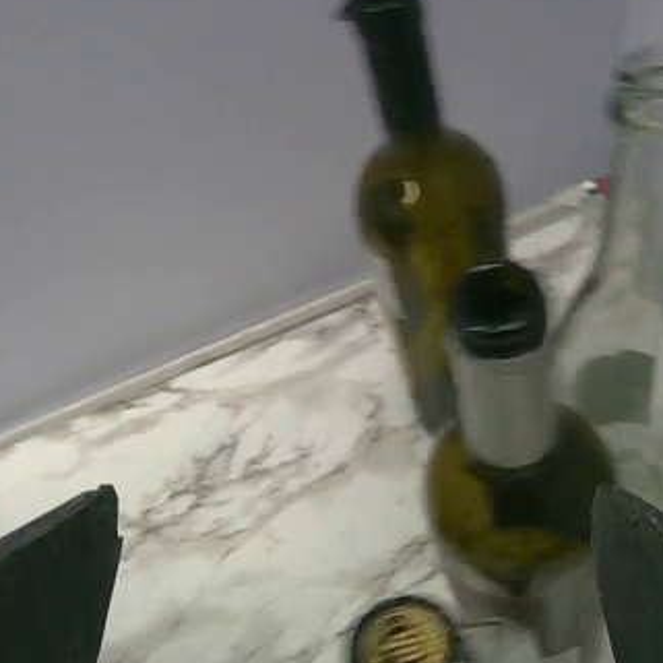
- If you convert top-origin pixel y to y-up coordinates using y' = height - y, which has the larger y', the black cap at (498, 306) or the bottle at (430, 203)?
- The bottle
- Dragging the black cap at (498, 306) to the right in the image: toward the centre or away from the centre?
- Away from the centre
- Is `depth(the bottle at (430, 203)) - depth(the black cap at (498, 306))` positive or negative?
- Positive
